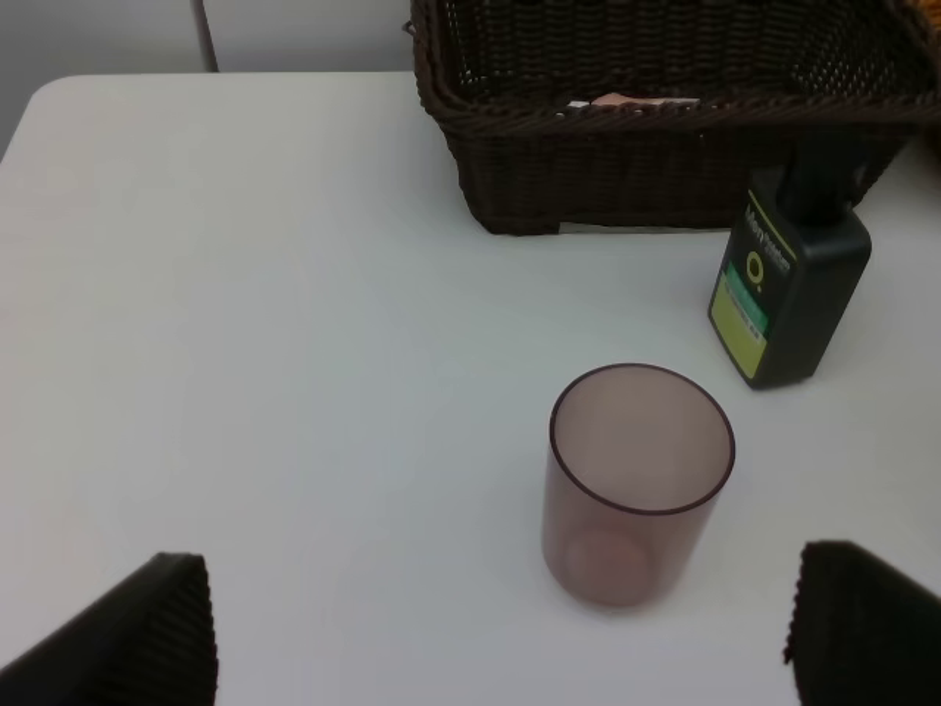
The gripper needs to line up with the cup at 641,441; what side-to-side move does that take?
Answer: The lateral shift required before the jaws line up with the cup at 641,441 is 0.067 m to the right.
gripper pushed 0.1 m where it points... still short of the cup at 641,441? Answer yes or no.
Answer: yes
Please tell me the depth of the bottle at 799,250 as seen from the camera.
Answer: Along the camera's viewing axis, the bottle at 799,250 is 0.391 m out.
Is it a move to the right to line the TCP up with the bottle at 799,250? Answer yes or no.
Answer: yes
